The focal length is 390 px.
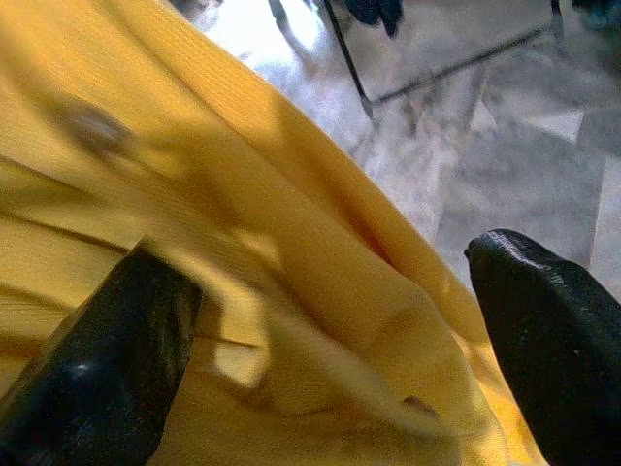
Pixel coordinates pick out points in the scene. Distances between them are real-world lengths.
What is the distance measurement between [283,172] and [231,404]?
0.178ft

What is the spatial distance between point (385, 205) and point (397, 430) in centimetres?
6.3

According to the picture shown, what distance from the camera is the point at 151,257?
0.071 metres

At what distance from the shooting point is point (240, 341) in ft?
0.299

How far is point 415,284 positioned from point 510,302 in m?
0.021

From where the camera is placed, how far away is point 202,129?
0.086m

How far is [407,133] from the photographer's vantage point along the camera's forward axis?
3.690ft

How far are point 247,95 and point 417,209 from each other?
927mm

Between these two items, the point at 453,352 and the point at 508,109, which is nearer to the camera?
the point at 453,352

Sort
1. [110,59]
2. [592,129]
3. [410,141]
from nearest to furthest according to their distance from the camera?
[110,59], [592,129], [410,141]

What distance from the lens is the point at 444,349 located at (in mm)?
92

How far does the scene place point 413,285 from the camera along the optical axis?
0.092 meters

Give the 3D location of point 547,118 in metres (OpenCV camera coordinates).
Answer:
(0.574, -0.264, 0.947)

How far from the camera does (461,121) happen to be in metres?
1.058

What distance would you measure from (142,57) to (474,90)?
1179 millimetres

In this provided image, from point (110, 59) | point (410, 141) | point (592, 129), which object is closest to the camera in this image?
point (110, 59)

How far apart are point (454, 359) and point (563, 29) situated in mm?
1298

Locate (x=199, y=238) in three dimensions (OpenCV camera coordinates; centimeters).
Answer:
(-2.1, 0.2, 7.5)

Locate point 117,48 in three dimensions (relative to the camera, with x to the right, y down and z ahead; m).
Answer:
(-0.040, -0.037, 0.081)

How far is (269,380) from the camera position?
0.094 meters

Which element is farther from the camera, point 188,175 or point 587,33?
point 587,33

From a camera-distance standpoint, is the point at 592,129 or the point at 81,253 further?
the point at 592,129

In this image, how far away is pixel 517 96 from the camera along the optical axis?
1018mm
